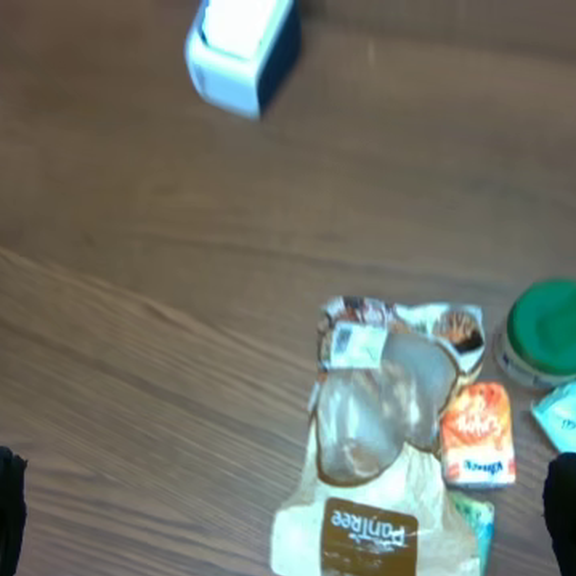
Teleop check — nudging the hand 0.5 m forward, would it still be short of the jar?
A) No
B) Yes
=> A)
How much left-right adjustment before the fingers are lined up with the orange packet?
A) left 0.134 m
B) right 0.134 m
=> B)
What lateral offset separates the jar from the gripper's fingertips?
A) right 0.174 m
B) left 0.174 m
=> A)
